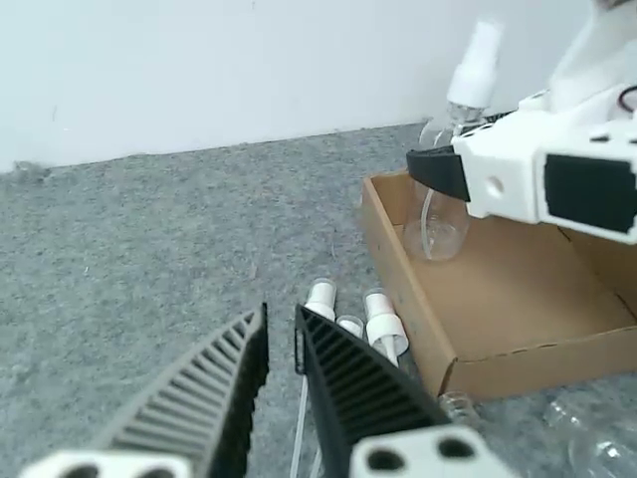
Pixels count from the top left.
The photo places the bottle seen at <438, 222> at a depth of thirty-four centimetres.
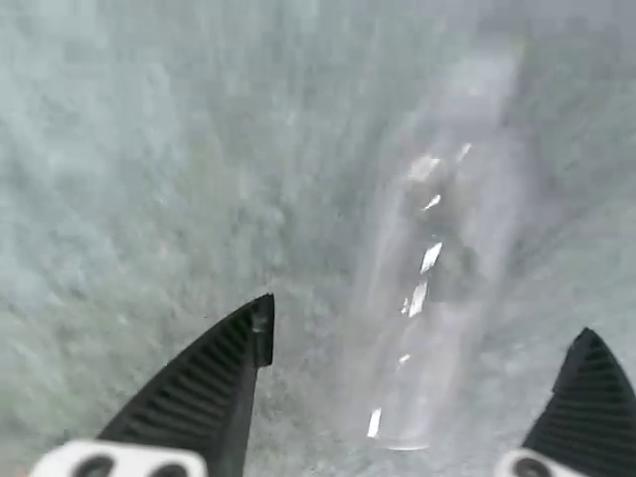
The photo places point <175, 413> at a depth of nine centimetres.
